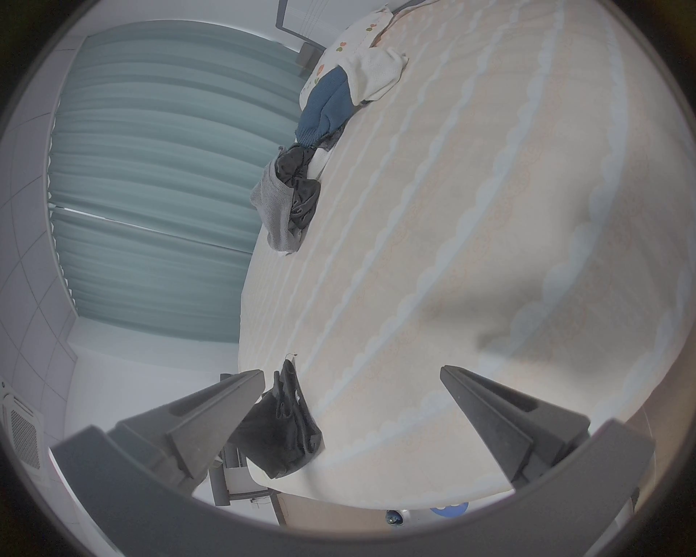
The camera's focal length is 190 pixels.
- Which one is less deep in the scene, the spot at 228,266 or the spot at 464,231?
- the spot at 464,231
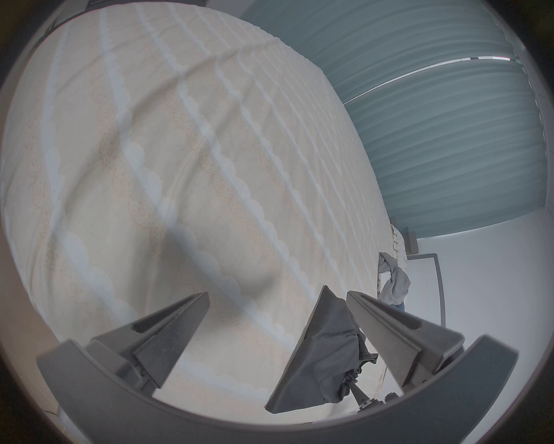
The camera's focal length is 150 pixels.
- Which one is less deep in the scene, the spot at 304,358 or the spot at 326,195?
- the spot at 304,358
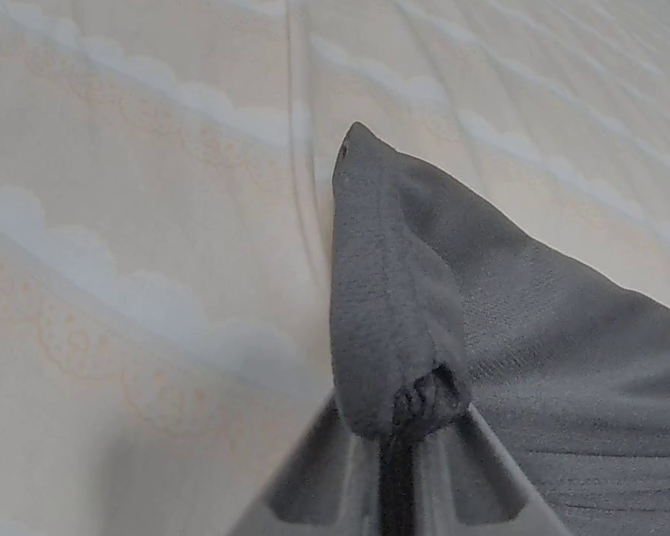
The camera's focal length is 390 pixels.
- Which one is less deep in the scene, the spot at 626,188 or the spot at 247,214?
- the spot at 247,214
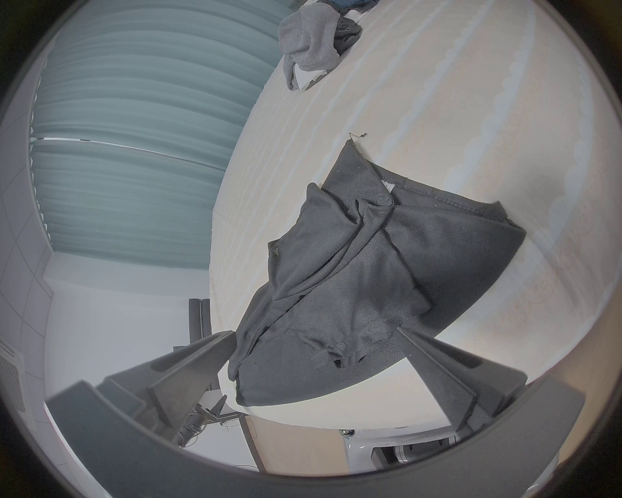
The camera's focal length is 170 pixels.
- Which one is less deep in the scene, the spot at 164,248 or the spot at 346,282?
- the spot at 346,282
